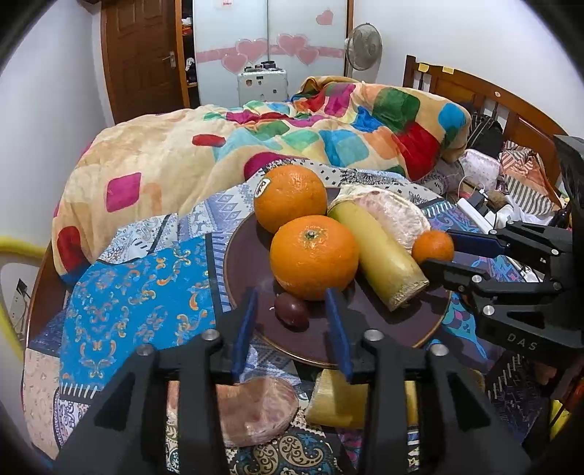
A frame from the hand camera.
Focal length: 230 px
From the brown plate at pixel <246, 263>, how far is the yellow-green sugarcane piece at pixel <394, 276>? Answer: Roughly 11.6 centimeters.
